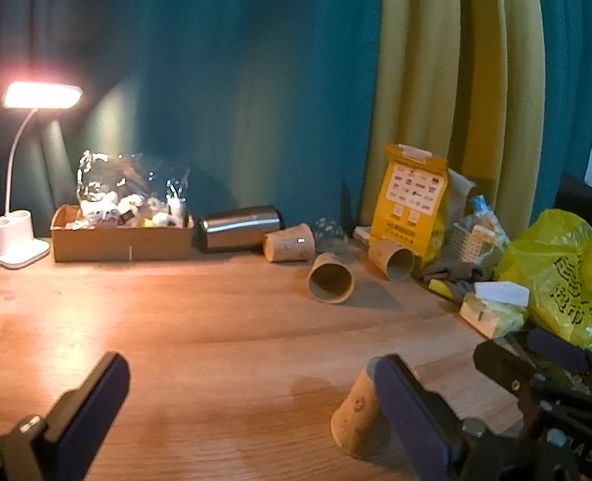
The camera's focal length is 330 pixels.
Input: Verify: the spot at pixel [235, 142] has smaller depth from the camera than the spot at pixel [266, 350].
Output: No.
Input: 8 inches: is the spot at pixel [93, 21] farther than that from the camera?
Output: Yes.
Input: Could you figure out which of the spot at pixel [121, 272] and the spot at pixel [387, 372] is farther away? Answer in a sentence.
Output: The farther one is the spot at pixel [121, 272].
